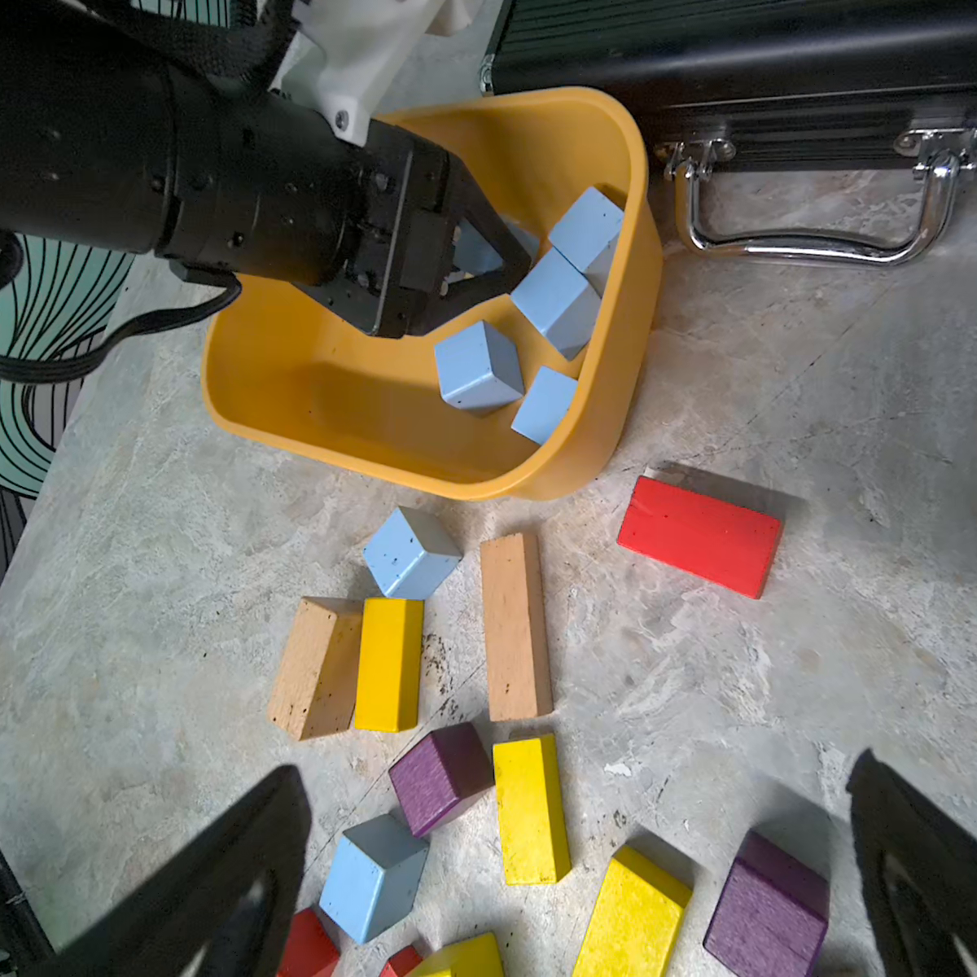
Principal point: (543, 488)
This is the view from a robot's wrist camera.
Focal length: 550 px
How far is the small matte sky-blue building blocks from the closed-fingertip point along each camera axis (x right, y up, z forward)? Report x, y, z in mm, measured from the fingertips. [-3, 126, 150]
